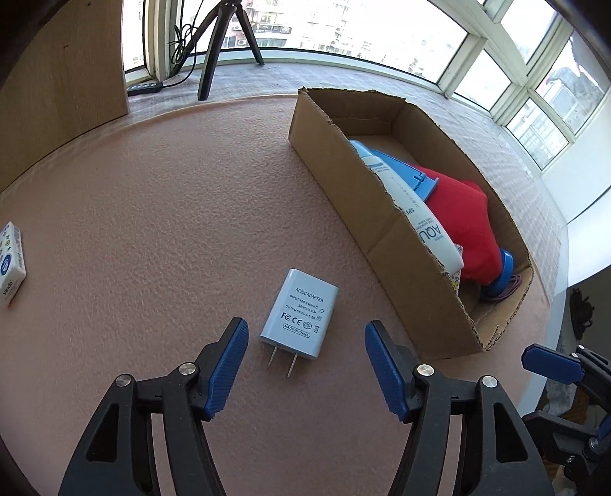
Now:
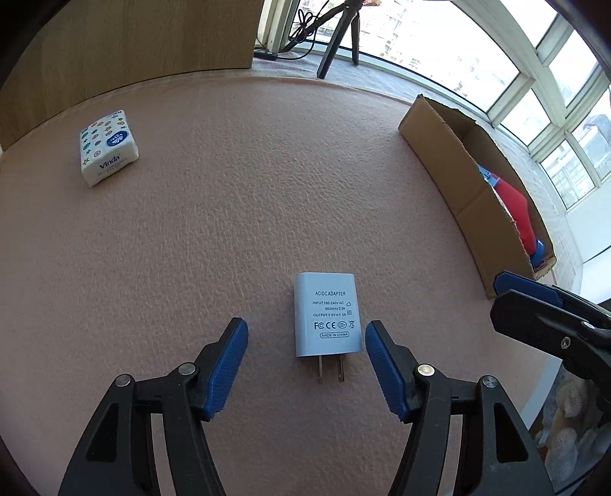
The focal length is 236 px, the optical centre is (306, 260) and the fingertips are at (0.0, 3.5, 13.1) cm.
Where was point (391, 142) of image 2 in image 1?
[272, 166]
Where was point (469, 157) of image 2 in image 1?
[371, 170]
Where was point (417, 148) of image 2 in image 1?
[310, 164]
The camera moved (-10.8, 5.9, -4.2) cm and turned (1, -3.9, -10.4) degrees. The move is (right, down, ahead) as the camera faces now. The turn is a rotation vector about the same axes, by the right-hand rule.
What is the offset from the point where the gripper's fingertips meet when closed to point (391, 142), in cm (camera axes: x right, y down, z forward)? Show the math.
In image 1: (272, 166)
Lens distortion: too large to triangulate
Estimated depth ≈ 25.6 cm
Right of the camera ≈ 10.7 cm
Down from the camera ≈ -14.9 cm
From the fingertips = (right, down, depth) − fingertips = (10.7, -14.9, 25.6) − (0.0, 3.5, 13.1) = (10.7, -18.4, 12.5) cm
Between the fingers? no
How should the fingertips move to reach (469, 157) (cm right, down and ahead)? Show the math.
In image 1: (371, 170)
Lens distortion: too large to triangulate
Estimated depth ≈ 18.3 cm
Right of the camera ≈ 16.9 cm
Down from the camera ≈ -10.7 cm
From the fingertips = (right, down, depth) − fingertips = (16.9, -10.7, 18.3) − (0.0, 3.5, 13.1) = (16.9, -14.2, 5.2) cm
Between the fingers? no
